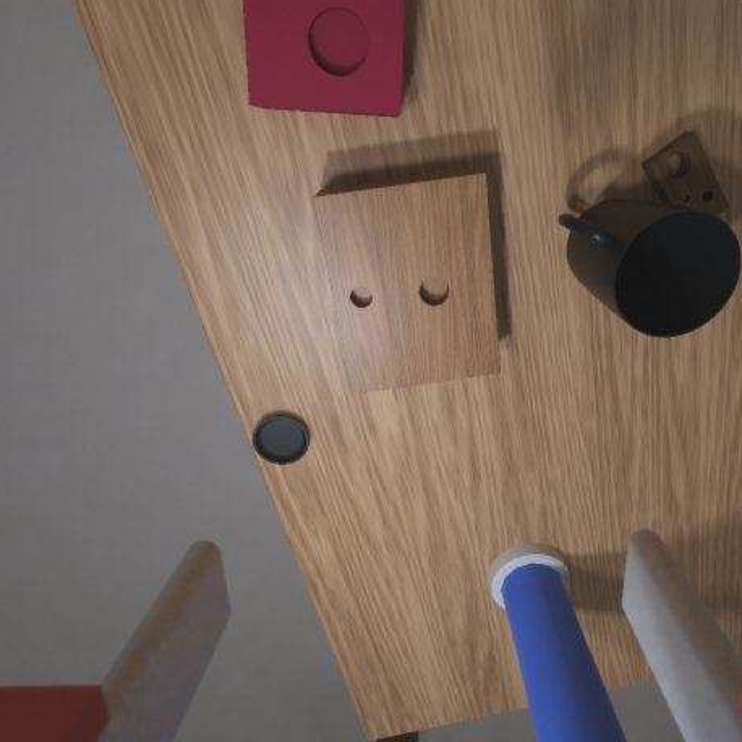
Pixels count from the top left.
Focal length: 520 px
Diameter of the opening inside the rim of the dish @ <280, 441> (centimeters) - 4.9 centimeters
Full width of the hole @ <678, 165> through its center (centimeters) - 2.1 centimeters
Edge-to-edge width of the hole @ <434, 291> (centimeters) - 2.4 centimeters
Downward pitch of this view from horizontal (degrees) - 66°
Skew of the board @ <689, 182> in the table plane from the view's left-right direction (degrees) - 52°
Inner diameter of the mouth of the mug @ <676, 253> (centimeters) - 8.7 centimeters
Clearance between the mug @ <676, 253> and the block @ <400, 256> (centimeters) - 5.4 centimeters
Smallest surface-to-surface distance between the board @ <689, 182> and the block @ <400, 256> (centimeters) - 14.1 centimeters
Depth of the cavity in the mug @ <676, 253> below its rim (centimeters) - 10.9 centimeters
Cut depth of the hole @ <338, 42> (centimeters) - 1.1 centimeters
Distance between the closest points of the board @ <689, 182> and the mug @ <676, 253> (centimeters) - 1.1 centimeters
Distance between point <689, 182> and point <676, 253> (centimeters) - 5.9 centimeters
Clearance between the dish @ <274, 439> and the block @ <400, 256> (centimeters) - 7.5 centimeters
